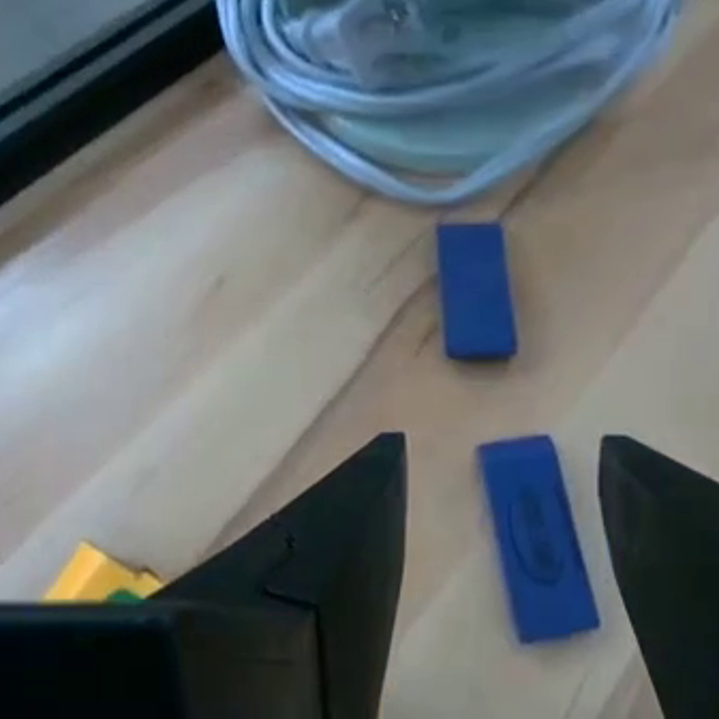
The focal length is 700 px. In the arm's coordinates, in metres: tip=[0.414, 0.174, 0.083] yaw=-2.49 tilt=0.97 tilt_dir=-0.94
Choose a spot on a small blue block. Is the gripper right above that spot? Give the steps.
Small blue block: pixel (523, 473)
Going straight down, the gripper lands at: (477, 577)
Offset right in the picture ≈ 0.012 m
Offset up in the picture ≈ 0.024 m
Picture right, in the arm's axes = (cos(yaw), sin(yaw)) = (cos(-2.49), sin(-2.49)) = (-0.795, -0.606)
Picture up, in the arm's axes = (-sin(yaw), cos(yaw)) = (0.606, -0.795)
Move = offset right × picture right + offset up × picture up = 0.012 × (-0.795, -0.606) + 0.024 × (0.606, -0.795) = (0.005, -0.026) m
Target = tip + move = (0.414, 0.174) + (0.005, -0.026) = (0.419, 0.148) m
Distance to move = √(0.005² + (-0.026)²) = 0.026 m
Lined up (within 0.02 m)? 0.026 ≥ 0.02, so no
